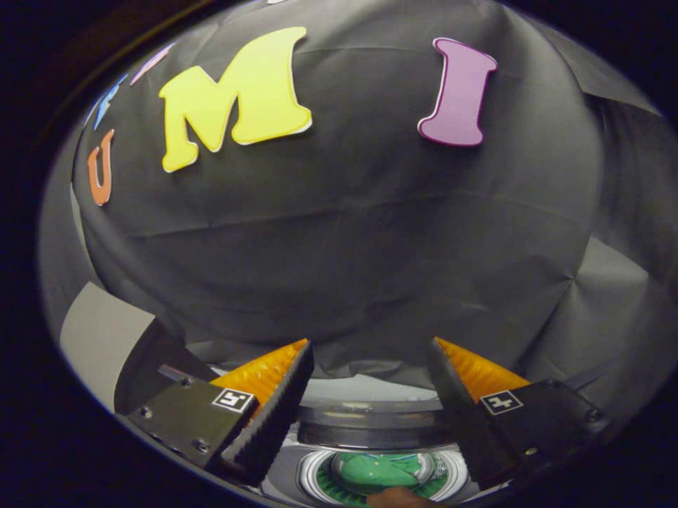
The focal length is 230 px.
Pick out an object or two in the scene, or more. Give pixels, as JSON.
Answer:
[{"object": "crumpled green garment", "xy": [378, 472]}, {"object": "washing machine", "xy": [371, 420]}, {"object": "pale flat panel", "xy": [99, 338]}]

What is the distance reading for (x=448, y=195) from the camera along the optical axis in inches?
16.12

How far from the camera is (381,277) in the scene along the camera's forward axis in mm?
533

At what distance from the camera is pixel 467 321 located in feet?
1.84

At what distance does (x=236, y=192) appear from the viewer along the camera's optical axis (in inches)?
16.31

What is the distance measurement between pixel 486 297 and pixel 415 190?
38.0 centimetres

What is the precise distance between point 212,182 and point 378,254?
0.41 metres

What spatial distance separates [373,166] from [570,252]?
0.48 m

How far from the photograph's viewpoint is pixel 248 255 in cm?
51.3

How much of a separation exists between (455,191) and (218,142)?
19.25 inches

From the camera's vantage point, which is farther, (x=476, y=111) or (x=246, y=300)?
(x=246, y=300)

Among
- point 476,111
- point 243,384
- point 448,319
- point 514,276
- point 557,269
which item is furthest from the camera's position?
point 448,319

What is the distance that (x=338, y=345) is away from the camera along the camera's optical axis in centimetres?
70.7

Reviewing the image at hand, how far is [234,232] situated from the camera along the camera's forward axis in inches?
18.68

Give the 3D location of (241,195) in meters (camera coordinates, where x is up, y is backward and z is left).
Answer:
(0.135, -0.418, 0.201)

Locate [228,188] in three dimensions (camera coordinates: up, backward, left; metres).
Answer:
(0.152, -0.408, 0.232)

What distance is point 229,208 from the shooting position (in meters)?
0.44

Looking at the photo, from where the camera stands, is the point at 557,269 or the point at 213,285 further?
the point at 213,285
